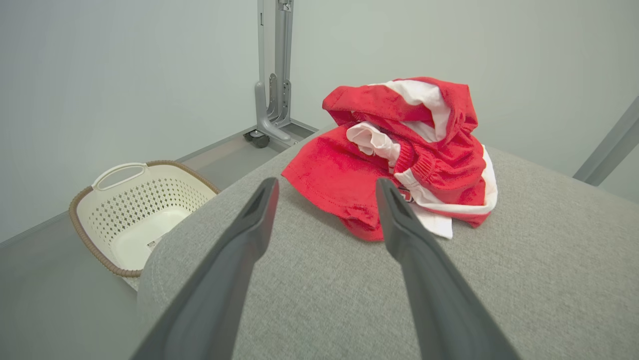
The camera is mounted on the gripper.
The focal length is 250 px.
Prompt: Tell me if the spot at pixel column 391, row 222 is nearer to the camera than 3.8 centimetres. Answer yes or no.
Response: No

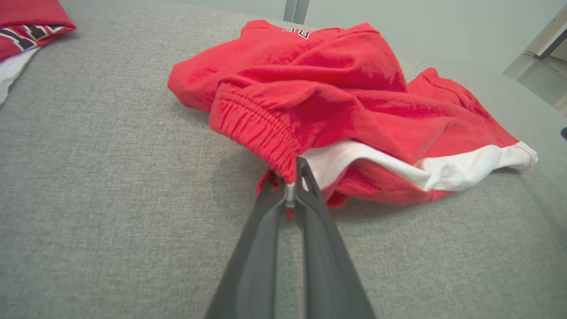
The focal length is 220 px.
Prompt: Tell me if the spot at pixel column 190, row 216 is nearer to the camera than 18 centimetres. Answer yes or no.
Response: Yes

